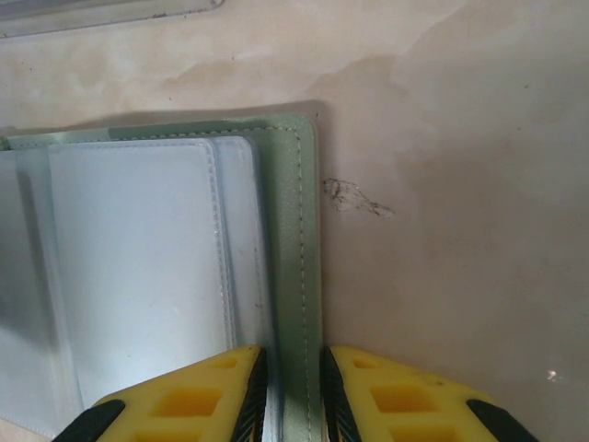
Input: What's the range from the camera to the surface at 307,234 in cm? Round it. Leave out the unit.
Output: 9
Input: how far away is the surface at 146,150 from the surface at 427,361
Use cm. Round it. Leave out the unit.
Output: 9
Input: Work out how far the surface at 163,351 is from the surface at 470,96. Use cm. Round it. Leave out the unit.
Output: 10
